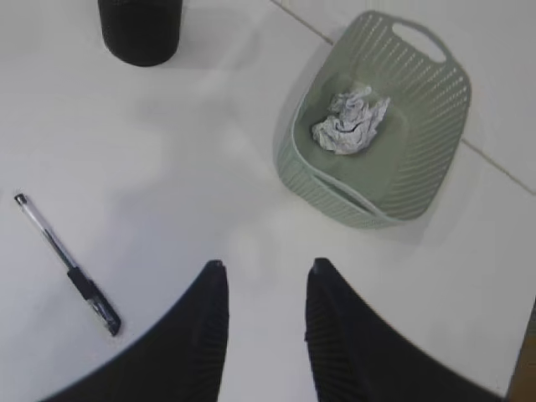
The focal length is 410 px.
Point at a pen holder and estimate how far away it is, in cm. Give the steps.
Position in the image: (140, 28)
Edges: (103, 33), (178, 33)
Span in the image = 178 - 103 = 75 px
True span ~ 7.7 cm
Depth = focal length * true span / span in the image = 410 * 7.7 / 75 = 42.1 cm
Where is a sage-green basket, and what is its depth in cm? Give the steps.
Position in the image: (382, 186)
Edges: (333, 218), (427, 29)
Span in the image = sqrt((427 - 333)**2 + (218 - 29)**2) = 211 px
True span ~ 22.7 cm
Depth = focal length * true span / span in the image = 410 * 22.7 / 211 = 44.1 cm
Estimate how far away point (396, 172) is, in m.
0.48
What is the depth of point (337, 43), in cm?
41.4
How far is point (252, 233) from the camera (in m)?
0.42
